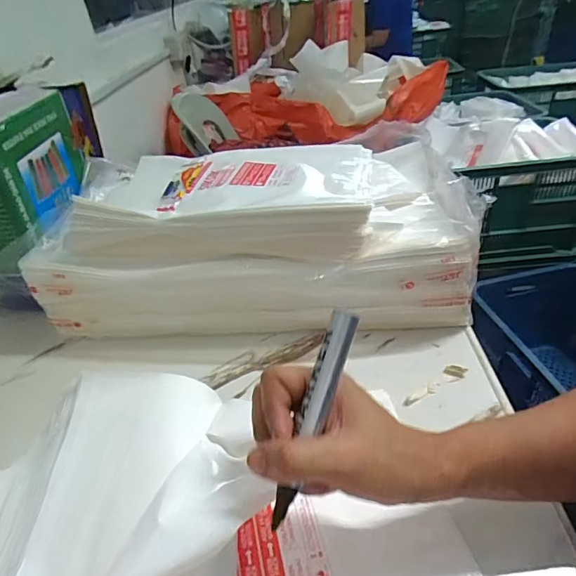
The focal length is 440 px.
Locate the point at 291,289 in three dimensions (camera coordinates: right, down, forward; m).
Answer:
(0.004, 0.001, 0.454)

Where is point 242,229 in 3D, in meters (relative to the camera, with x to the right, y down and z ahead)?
(-0.045, -0.058, 0.440)

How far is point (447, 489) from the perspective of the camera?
249mm

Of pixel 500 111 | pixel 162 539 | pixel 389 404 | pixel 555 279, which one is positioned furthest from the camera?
pixel 500 111

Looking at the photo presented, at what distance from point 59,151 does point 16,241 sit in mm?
150

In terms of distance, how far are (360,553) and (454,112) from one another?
5.547 feet

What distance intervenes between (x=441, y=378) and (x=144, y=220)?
33.0 centimetres

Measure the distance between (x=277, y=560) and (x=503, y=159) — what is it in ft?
4.11

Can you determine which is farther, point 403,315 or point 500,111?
point 500,111

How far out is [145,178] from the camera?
1.843ft

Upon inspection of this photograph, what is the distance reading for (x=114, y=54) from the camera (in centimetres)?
112.9

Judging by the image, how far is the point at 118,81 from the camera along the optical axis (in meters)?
1.19

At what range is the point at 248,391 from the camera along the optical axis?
428 mm

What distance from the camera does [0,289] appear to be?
0.51 meters

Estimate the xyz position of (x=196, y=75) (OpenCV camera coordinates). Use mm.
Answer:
(-324, -751, 1571)

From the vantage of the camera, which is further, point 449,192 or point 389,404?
point 449,192

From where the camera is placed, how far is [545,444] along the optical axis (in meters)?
0.26

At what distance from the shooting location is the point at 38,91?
58.5 centimetres

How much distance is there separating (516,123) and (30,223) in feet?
4.12

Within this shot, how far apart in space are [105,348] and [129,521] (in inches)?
9.38

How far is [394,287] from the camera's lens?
0.44 meters

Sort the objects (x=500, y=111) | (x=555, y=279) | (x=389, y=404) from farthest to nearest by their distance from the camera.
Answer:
(x=500, y=111) → (x=555, y=279) → (x=389, y=404)

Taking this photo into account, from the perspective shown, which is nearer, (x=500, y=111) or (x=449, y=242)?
(x=449, y=242)
